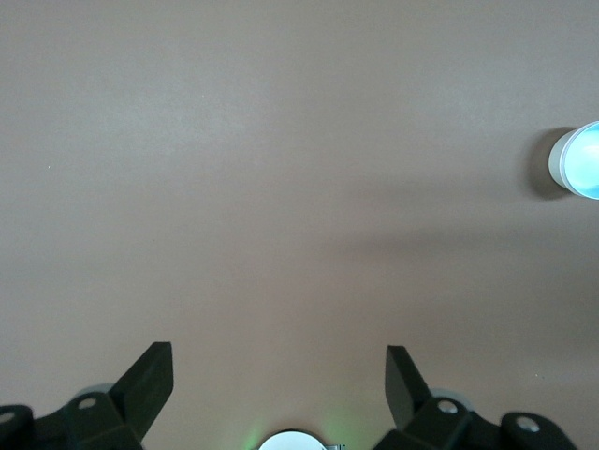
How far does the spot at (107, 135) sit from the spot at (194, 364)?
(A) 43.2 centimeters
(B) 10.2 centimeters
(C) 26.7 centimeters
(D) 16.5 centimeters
A
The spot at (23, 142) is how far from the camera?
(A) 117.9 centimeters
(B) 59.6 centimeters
B
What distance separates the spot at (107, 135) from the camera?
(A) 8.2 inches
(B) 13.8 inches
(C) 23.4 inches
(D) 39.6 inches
C
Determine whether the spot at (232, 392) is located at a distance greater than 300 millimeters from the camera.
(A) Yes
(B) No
A
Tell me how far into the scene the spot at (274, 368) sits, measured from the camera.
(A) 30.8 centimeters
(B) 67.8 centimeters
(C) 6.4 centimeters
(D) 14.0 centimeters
B
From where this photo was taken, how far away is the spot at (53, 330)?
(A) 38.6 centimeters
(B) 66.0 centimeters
B
